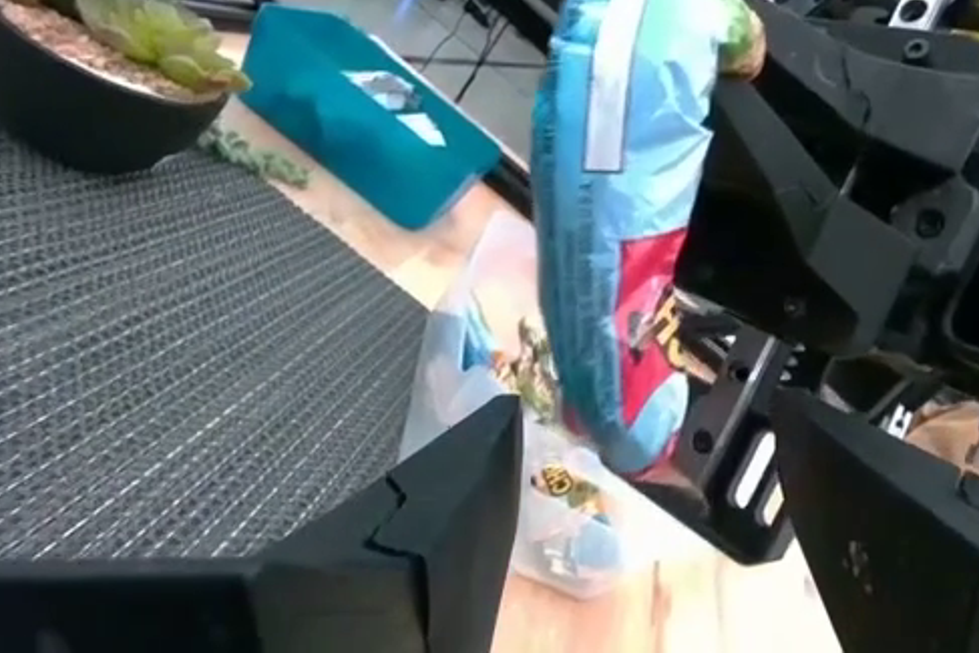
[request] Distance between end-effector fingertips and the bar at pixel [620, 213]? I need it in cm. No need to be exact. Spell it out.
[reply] Four centimetres.
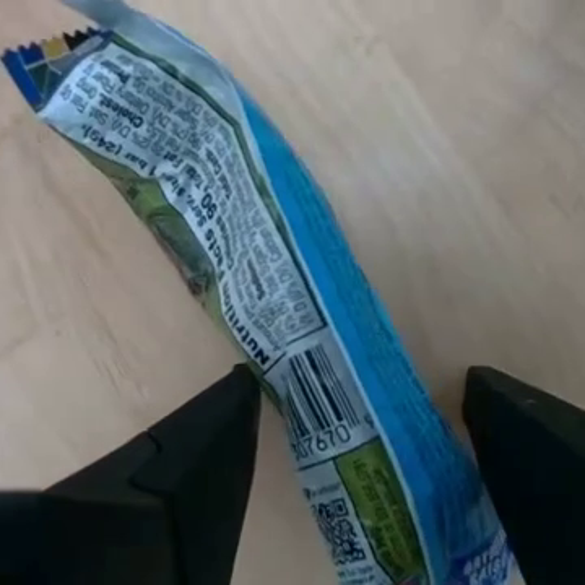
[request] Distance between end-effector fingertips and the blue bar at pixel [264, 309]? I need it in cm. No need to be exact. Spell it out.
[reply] Four centimetres.
